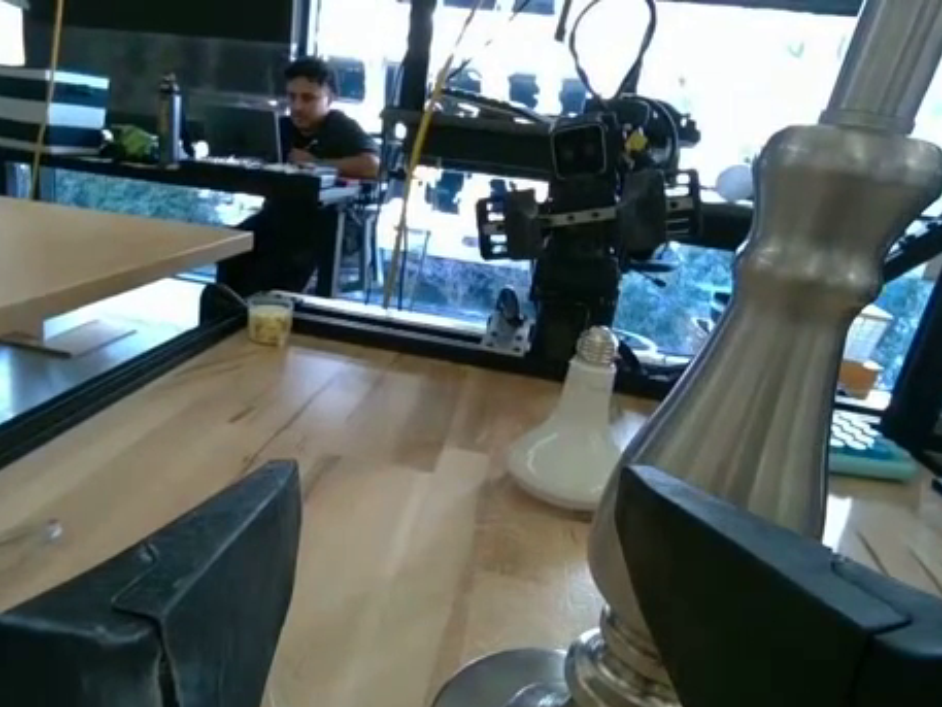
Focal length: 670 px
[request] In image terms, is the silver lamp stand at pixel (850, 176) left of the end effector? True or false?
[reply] False
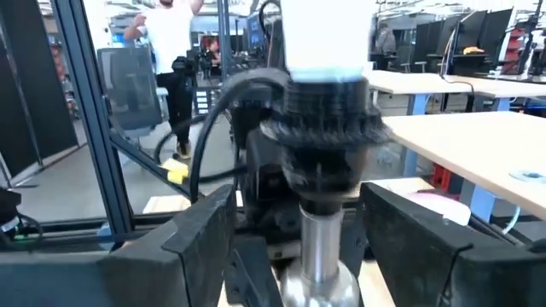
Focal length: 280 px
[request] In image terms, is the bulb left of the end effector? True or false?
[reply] False
